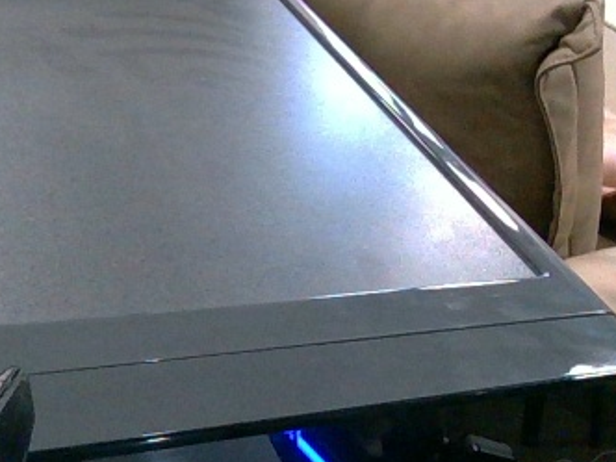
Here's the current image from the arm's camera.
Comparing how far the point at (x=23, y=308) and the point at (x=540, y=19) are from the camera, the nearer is the point at (x=23, y=308).
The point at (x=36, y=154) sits 0.32 metres from the camera.
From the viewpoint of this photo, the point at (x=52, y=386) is 0.21 metres away.
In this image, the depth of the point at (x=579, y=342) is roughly 0.28 metres.
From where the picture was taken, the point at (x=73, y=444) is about 0.19 metres away.
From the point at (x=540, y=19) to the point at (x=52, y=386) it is 0.49 metres.
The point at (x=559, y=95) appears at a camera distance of 0.59 metres.
